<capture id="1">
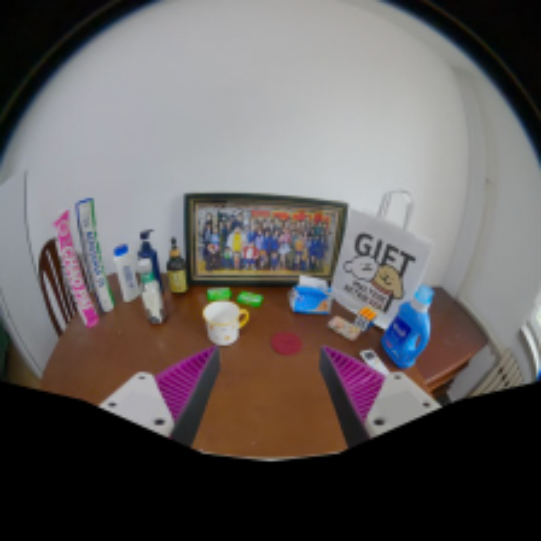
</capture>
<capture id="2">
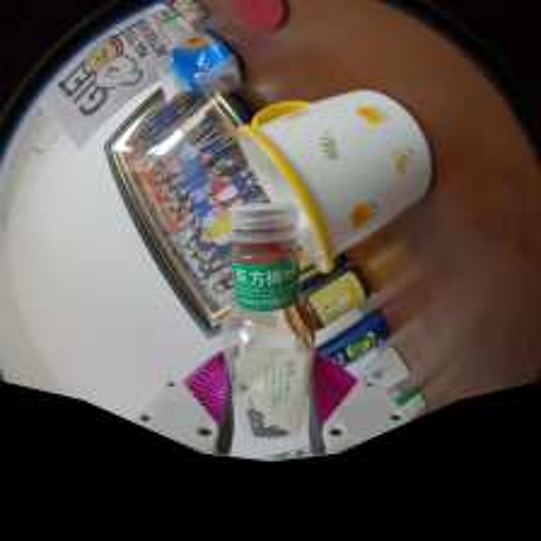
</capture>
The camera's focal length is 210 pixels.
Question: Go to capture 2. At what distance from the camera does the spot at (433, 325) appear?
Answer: 6.8in

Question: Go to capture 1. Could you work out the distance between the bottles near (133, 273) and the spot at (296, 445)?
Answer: 27.8in

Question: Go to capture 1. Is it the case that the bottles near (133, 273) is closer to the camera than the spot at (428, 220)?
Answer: Yes

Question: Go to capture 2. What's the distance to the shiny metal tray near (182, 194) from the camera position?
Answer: 15.4in

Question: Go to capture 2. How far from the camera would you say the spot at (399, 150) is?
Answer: 2.9in

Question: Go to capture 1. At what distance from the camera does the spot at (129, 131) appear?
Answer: 20.8in

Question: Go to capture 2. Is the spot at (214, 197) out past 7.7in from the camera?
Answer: Yes

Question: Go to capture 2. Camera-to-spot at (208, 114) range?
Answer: 13.2in

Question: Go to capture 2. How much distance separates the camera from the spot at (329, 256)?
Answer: 3.5in

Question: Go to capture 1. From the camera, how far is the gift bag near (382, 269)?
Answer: 23.7in

